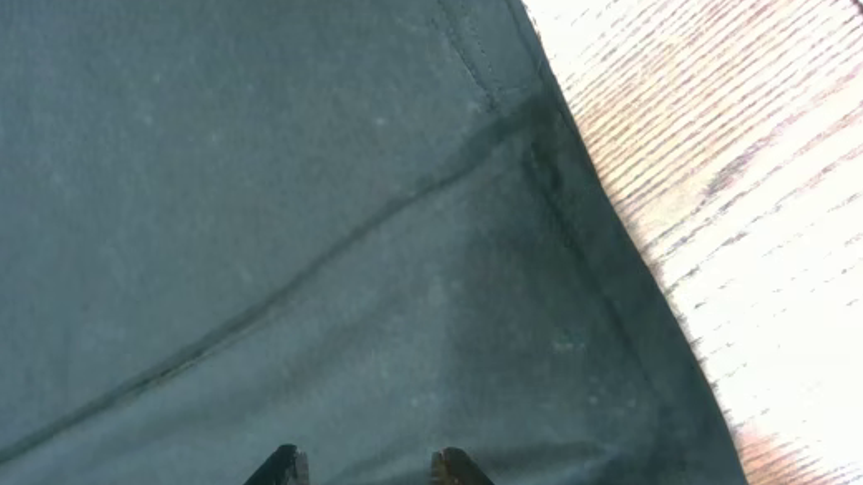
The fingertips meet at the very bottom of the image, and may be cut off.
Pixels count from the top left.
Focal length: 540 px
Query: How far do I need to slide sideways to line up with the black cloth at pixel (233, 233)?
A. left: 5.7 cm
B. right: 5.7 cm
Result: A
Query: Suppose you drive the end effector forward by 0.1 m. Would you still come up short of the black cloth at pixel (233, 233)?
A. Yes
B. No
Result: A
